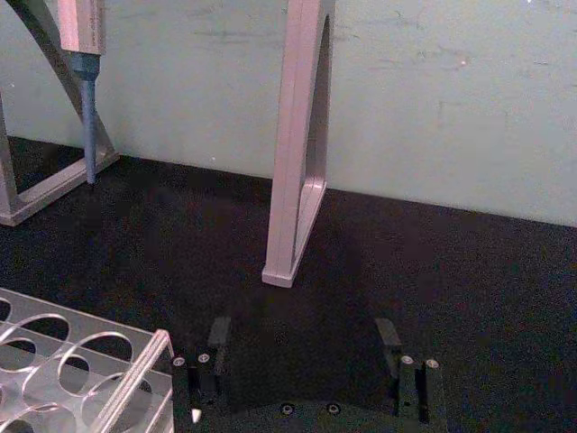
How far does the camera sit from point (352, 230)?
356mm

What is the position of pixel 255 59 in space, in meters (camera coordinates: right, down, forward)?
(-0.033, -0.169, 0.379)

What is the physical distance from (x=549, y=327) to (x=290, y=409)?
0.256 m

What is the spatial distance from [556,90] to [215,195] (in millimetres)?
351

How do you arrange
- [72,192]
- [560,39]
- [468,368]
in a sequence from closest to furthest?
1. [468,368]
2. [560,39]
3. [72,192]

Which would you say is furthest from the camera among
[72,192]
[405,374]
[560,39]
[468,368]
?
[72,192]

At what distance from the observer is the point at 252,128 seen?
1.388 ft

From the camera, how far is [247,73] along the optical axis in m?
0.389

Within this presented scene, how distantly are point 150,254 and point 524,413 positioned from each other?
0.298 m

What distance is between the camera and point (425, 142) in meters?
0.376

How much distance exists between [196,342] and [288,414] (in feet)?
0.534

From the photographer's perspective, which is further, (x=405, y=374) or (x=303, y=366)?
(x=303, y=366)

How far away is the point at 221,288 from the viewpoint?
0.288 m

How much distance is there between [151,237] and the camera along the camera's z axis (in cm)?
33.8

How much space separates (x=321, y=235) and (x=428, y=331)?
0.131 meters

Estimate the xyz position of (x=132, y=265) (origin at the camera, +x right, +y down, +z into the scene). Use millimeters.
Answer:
(-134, 42, 307)

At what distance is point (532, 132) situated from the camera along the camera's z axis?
0.344 metres

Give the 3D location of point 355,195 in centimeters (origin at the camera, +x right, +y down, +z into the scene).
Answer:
(8.0, -2.5, 41.1)

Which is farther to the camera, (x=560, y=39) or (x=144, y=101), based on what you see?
(x=144, y=101)

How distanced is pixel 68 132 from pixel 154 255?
0.303 metres

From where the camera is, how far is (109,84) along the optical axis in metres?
0.438

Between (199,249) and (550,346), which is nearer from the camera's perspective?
(550,346)

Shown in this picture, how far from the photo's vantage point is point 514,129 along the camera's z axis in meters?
0.347
